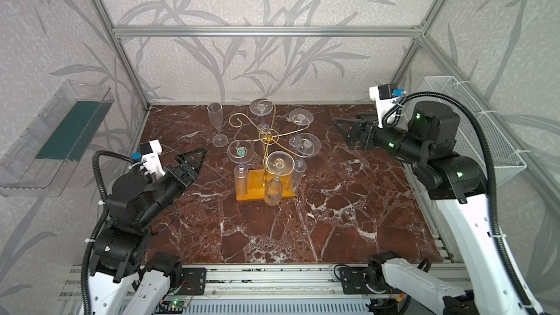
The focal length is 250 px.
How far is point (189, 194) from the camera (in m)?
0.936
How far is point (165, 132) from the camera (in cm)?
112.4
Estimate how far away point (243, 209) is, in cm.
90.2
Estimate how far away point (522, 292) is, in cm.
36.0
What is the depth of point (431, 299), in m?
0.496
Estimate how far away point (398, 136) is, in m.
0.511
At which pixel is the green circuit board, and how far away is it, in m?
(174, 303), 0.715 m
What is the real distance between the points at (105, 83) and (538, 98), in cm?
131.2
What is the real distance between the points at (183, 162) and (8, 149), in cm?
42.2
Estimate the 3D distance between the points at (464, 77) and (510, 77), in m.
0.139
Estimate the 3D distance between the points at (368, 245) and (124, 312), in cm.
71.6
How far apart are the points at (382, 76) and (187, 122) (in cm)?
94.1
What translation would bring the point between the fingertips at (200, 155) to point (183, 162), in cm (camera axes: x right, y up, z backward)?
-1.7, -0.2, 9.2
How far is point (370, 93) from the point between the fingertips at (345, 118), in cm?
10.5
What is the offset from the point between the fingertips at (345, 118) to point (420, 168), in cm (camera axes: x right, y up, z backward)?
6.2, -9.3, 19.3
